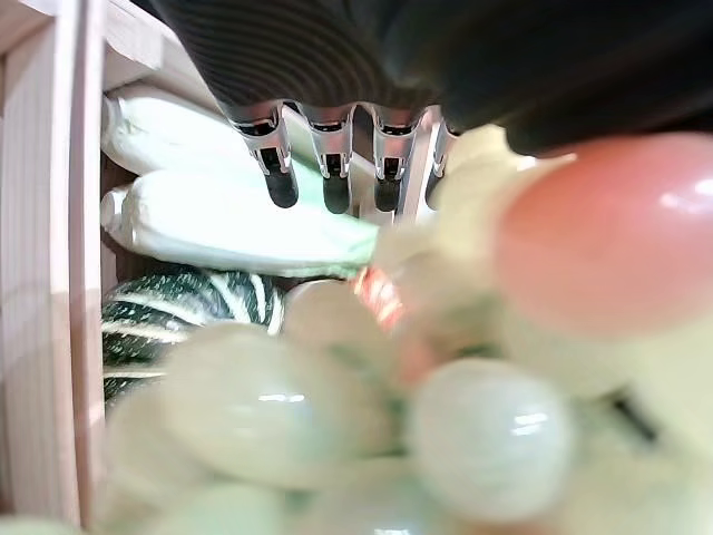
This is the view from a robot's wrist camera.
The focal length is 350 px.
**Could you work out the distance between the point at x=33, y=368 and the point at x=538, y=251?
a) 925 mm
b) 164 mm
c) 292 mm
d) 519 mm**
c

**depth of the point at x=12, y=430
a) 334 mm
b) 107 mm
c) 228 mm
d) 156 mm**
c

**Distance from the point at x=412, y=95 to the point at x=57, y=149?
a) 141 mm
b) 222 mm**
b

